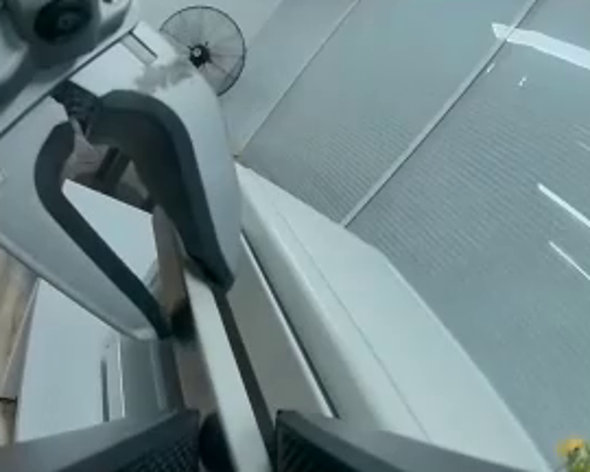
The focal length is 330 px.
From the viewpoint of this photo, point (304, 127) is 1.820 m away.
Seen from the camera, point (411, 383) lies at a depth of 0.156 m.
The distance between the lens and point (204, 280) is 0.136 m.
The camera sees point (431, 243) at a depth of 1.113 m.
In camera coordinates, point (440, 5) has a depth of 1.426 m.
